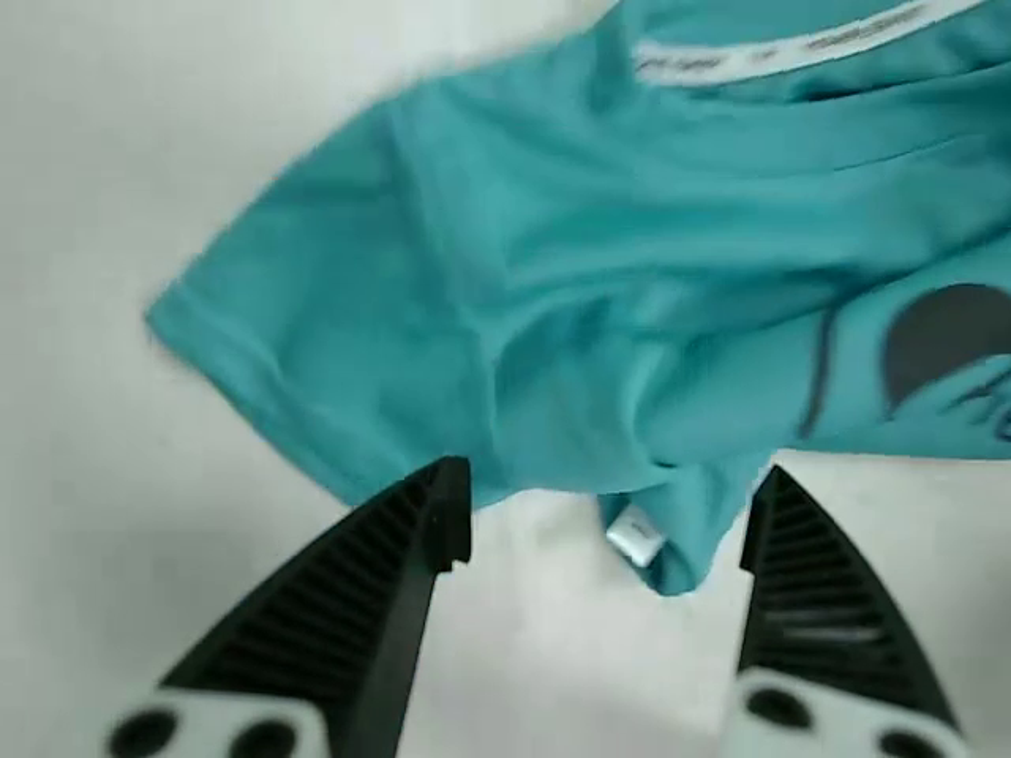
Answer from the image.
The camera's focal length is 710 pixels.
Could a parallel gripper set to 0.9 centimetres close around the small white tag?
No.
